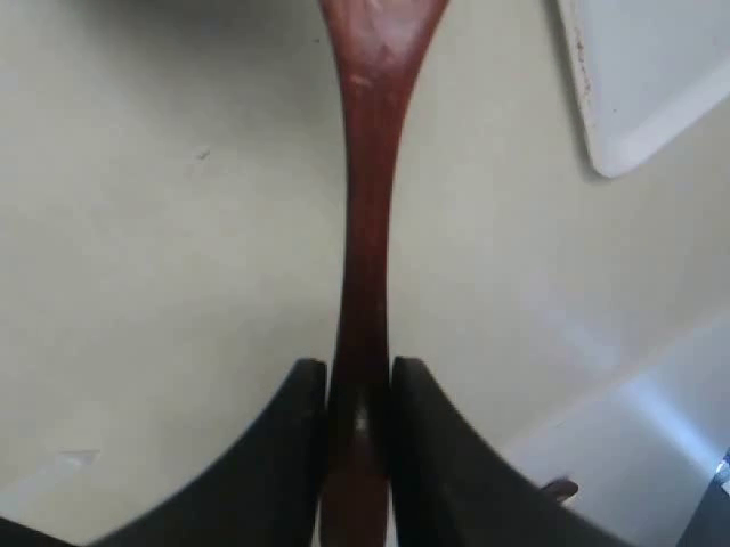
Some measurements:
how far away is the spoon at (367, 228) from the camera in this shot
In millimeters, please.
around 98 millimeters
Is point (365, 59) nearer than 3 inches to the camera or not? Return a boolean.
false
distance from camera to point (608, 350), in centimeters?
around 49.4 centimeters
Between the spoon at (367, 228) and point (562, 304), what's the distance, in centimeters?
around 34.3 centimeters
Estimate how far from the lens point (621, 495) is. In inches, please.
around 33.4 inches
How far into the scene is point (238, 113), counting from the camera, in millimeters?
around 207 millimeters
